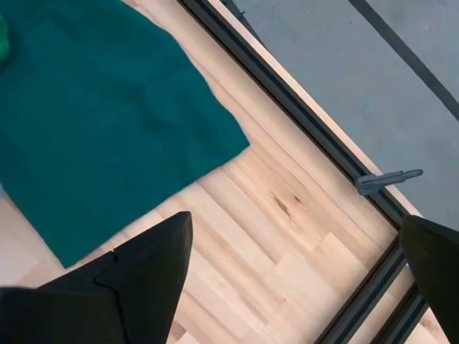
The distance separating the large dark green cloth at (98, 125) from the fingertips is 292 mm.
